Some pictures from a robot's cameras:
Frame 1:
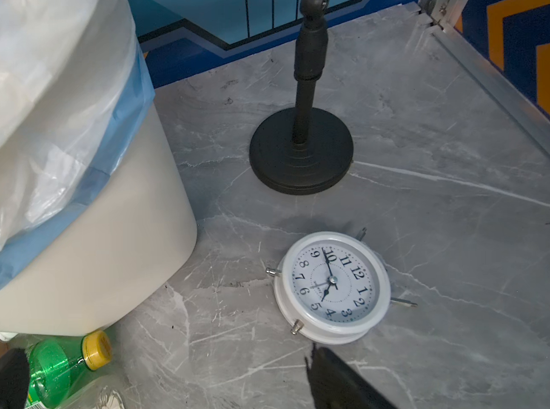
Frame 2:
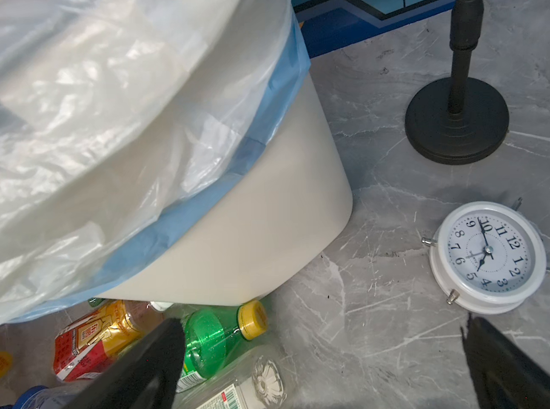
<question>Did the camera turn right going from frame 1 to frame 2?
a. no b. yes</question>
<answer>a</answer>
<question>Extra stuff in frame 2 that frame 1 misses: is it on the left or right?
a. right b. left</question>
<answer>b</answer>
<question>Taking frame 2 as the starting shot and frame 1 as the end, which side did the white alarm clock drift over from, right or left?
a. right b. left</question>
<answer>a</answer>
